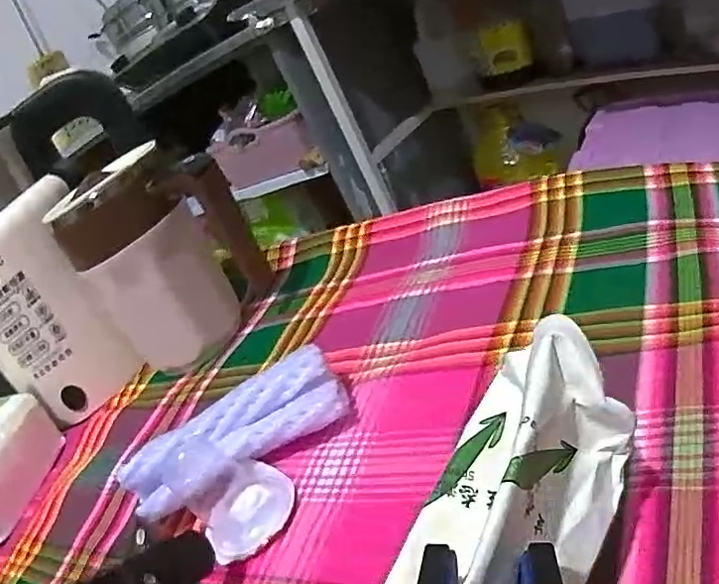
Is pixel column 105, row 398 further away from the camera than pixel column 85, row 542? yep
What is the depth value of pixel column 28, row 398? Reply in plain English. Roughly 37.6 cm.
Pixel column 356, row 27 nearer to the lens than pixel column 23, row 284? nope
Say which is nearer to the lens: pixel column 608, row 125 or pixel column 476, row 463. Reply in plain English. Pixel column 476, row 463 is nearer the lens.
